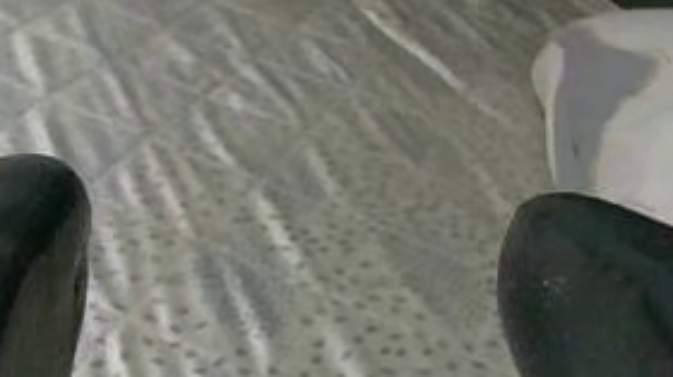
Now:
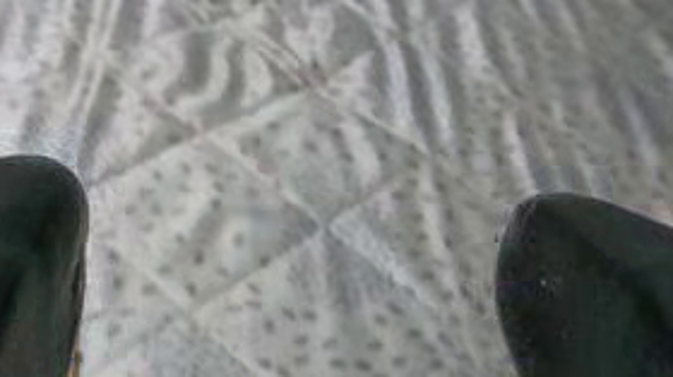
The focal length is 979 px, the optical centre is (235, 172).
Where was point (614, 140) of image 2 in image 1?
[223, 338]
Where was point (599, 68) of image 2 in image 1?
[206, 251]
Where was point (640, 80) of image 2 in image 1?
[248, 256]
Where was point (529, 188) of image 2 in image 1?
out of view
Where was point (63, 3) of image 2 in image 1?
out of view
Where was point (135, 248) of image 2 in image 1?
out of view
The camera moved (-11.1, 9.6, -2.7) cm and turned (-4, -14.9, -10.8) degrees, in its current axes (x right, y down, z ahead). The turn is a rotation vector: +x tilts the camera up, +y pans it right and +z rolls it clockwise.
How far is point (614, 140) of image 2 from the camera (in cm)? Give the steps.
In image 1: (223, 338)
Lens distortion: small
Corrected for the turn = (223, 338) rotated by (4, 14.9, 10.8) degrees = (455, 291)
Shift in x = 455 - 614 = -159 px
Pixels from centre = 455 - 235 = 220 px
Depth = (focal length * move right - pixels from centre * move ahead) / shift = (979 * (-11.1) - 220 * (-2.7)) / (-159) = (-10866.9 - (-594)) / (-159) = -10272.9 / (-159) = 64.6 cm
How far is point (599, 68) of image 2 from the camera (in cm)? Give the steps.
In image 1: (206, 251)
Lens distortion: small
Corrected for the turn = (206, 251) rotated by (4, 14.9, 10.8) degrees = (455, 201)
Shift in x = 455 - 599 = -144 px
Pixels from centre = 455 - 235 = 220 px
Depth = (focal length * move right - pixels from centre * move ahead) / shift = (979 * (-11.1) - 220 * (-2.7)) / (-144) = (-10866.9 - (-594)) / (-144) = -10272.9 / (-144) = 71.3 cm
